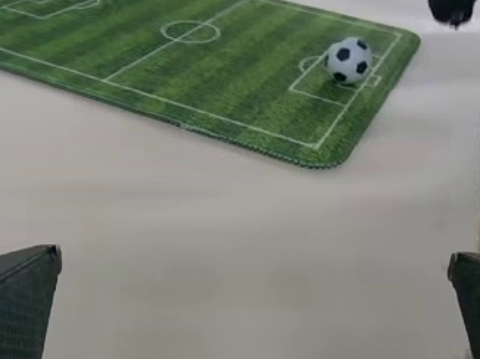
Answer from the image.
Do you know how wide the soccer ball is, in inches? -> around 0.8in
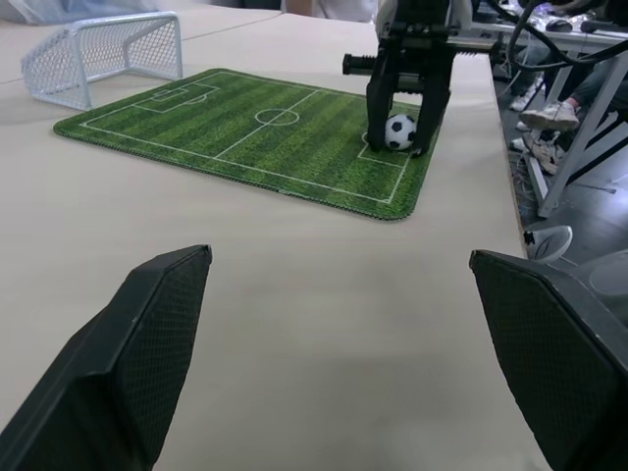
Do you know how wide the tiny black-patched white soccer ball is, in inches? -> around 0.7in
